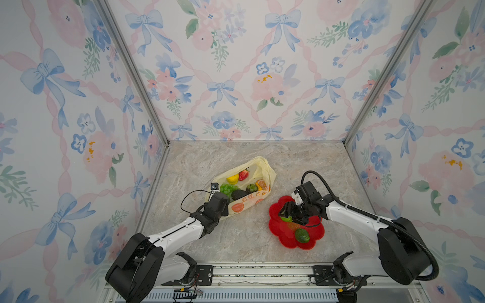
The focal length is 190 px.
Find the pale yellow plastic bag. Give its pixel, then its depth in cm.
(244, 186), 101.8 cm
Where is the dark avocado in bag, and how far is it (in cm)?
(236, 194), 93.5 cm
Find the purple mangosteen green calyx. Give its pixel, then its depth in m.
(251, 188), 0.949 m
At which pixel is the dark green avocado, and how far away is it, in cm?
(301, 234), 80.2 cm
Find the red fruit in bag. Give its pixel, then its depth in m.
(243, 175), 1.020 m
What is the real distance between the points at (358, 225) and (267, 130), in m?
0.800
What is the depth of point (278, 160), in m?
1.137
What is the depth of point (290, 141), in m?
1.255
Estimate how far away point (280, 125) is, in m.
1.175
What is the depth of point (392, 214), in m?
0.881
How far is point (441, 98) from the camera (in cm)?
65.7
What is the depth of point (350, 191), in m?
0.999
